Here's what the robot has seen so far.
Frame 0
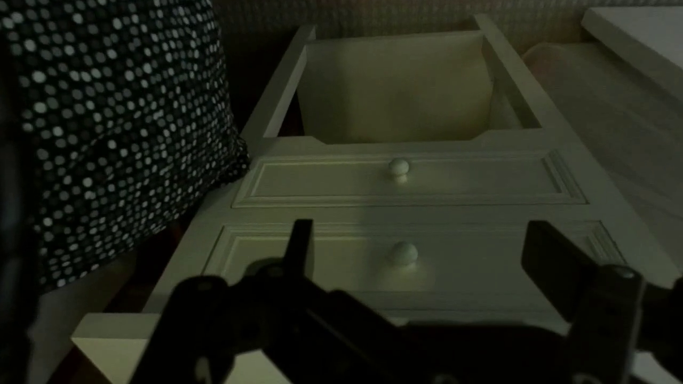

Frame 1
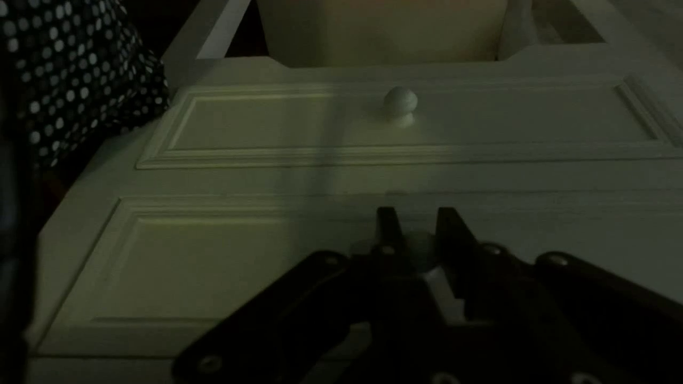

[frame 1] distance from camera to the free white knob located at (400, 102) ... 9 inches
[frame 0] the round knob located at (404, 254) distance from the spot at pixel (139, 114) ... 8 inches
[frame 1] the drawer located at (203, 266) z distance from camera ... 7 inches
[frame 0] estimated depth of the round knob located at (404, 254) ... 11 inches
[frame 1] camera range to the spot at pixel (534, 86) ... 10 inches
